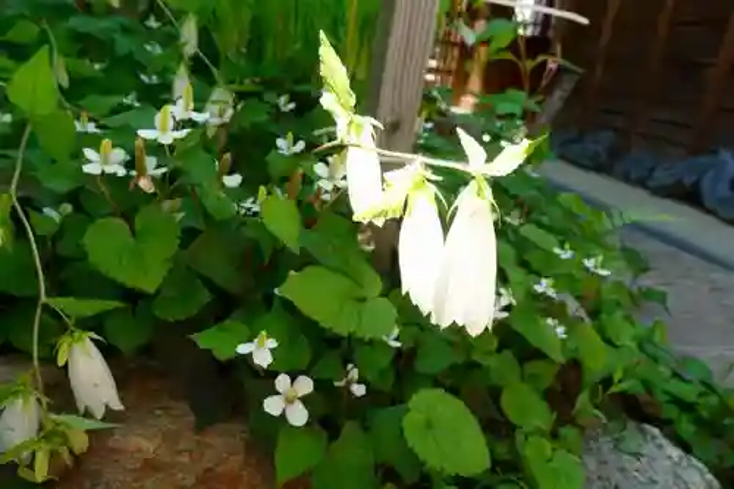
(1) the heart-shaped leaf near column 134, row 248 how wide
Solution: 5.3 cm
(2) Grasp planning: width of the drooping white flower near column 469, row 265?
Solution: 2.3 cm
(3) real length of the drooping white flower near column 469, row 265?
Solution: 6.0 cm
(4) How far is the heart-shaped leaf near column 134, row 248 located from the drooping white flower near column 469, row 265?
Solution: 29.3 cm
